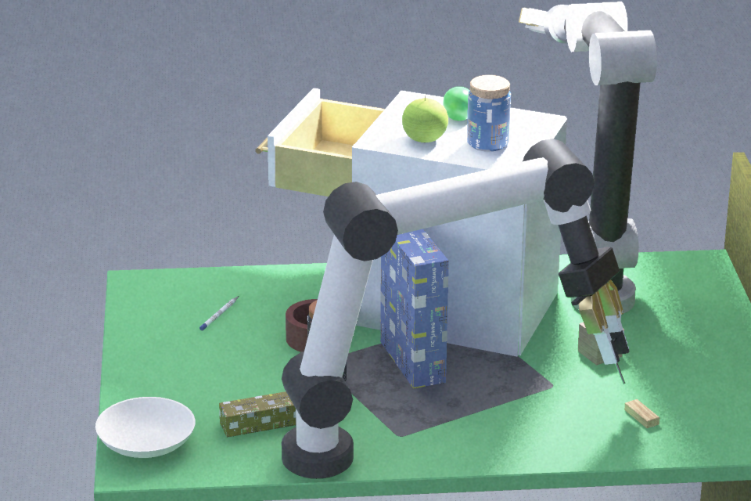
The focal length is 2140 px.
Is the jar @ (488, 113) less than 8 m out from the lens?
Yes
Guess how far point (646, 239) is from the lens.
5.36 m.
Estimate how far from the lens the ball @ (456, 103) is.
It's roughly 3.55 m from the lens.
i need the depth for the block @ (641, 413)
Close to 3.39 m.
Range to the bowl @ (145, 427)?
Its depth is about 3.37 m.
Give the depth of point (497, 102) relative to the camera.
It's about 3.44 m away.
